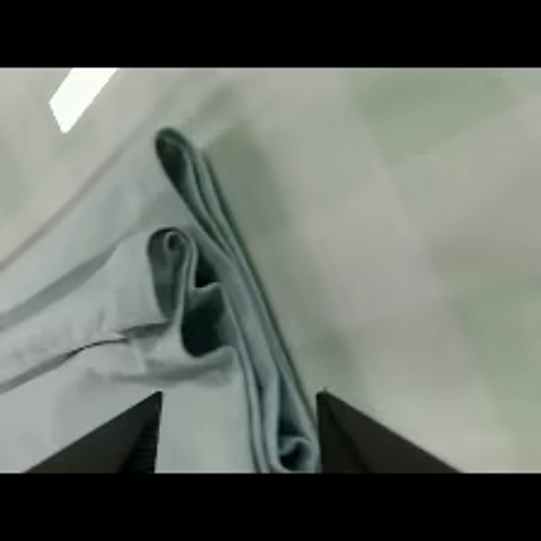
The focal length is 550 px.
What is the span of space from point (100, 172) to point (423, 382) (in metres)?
0.180

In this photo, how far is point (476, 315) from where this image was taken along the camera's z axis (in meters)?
0.160

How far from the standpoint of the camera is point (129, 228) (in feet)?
0.814

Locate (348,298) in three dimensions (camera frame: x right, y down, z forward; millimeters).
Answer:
(39, -1, 190)

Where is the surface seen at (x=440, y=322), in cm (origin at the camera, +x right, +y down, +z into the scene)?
(6.3, 0.7, 16.9)

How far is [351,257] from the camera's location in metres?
0.185

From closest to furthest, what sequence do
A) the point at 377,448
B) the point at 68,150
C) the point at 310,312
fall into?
the point at 377,448 < the point at 310,312 < the point at 68,150

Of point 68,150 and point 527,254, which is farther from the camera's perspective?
point 68,150

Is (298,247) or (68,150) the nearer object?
(298,247)

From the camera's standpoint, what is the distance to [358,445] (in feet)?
0.497

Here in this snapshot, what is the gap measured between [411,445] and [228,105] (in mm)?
135

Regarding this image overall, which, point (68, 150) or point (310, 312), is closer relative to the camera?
point (310, 312)

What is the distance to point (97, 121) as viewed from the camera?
262mm

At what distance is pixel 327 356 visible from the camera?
0.204 metres

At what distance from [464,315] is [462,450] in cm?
4.4

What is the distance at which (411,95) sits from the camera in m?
0.158

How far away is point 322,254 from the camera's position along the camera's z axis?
19.3cm

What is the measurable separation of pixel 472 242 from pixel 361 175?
4.0cm

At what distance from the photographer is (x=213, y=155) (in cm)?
21.7

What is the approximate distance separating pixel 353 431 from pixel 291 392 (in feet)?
0.189

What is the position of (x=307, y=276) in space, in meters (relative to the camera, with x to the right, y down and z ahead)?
(0.026, -0.009, 0.200)

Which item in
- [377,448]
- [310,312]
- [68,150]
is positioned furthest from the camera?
[68,150]

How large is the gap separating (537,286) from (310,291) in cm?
7.5
